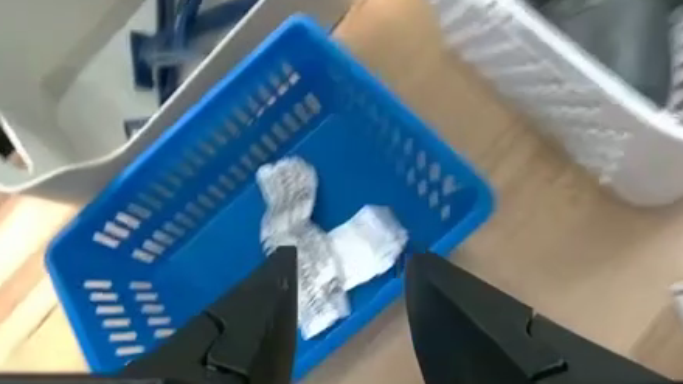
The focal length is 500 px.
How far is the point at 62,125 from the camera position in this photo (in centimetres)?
30.1

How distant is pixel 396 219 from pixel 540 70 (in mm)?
84

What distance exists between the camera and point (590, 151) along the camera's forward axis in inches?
7.34

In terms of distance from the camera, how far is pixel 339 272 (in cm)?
21.7

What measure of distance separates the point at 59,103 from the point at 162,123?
142 mm

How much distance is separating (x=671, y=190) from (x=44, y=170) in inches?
10.36

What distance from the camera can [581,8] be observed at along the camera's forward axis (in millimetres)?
184

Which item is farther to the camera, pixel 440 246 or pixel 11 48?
pixel 11 48

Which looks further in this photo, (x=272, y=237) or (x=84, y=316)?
(x=272, y=237)

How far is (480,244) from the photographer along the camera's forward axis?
0.212m

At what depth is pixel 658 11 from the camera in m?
0.178

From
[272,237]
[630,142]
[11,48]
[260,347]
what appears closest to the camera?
[260,347]

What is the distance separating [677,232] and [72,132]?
12.29 inches

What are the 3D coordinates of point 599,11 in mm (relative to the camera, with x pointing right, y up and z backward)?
(90, 63, -181)

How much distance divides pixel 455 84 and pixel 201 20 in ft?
0.467

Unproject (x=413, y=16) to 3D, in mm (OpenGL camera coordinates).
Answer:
(36, 88, -256)

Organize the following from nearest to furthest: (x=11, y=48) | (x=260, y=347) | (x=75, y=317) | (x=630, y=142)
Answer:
(x=260, y=347), (x=630, y=142), (x=75, y=317), (x=11, y=48)

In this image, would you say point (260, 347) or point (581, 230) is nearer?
point (260, 347)

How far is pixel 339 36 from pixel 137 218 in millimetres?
138

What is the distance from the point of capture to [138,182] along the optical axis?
21.1 centimetres

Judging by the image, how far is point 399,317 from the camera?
0.698 feet

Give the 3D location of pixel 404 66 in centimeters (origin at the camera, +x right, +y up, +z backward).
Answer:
(3.0, 6.2, -24.9)

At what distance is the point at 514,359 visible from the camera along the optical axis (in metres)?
0.063
